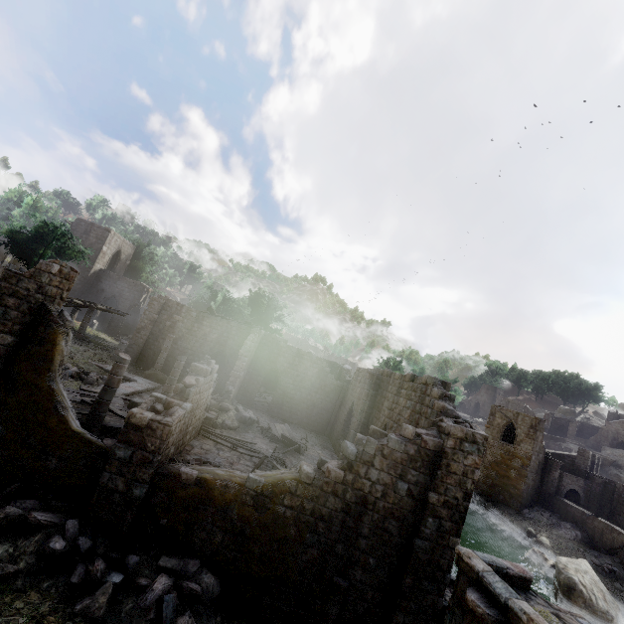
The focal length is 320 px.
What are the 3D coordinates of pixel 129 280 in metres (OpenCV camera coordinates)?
(-20.88, -3.51, 36.56)

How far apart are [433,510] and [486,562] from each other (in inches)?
149

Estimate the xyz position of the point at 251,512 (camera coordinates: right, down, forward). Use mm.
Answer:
(-1875, 6282, 9985)

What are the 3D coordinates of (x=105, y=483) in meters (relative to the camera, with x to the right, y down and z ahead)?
(-6.07, 5.07, 9.43)

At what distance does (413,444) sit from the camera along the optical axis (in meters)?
10.6

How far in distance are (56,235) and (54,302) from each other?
21.7 m

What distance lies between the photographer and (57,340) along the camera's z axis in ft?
33.7

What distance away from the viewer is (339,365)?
37350 millimetres

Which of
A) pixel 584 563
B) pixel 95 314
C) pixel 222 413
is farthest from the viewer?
pixel 95 314

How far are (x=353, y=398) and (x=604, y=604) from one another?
2212cm

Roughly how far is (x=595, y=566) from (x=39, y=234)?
5819 centimetres

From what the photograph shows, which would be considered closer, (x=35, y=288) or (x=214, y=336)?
(x=35, y=288)

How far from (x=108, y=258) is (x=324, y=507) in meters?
38.6

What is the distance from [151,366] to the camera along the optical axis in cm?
2917

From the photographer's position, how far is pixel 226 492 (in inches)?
394

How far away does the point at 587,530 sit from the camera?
3300 cm

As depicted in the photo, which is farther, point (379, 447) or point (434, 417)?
point (434, 417)

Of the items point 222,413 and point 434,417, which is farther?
point 222,413

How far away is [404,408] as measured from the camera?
14959mm

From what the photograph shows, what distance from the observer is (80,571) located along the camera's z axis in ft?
26.3

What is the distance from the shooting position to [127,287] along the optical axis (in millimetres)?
36507

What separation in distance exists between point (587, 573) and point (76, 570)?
113 feet

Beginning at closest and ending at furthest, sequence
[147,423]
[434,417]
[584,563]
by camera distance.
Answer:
[147,423], [434,417], [584,563]
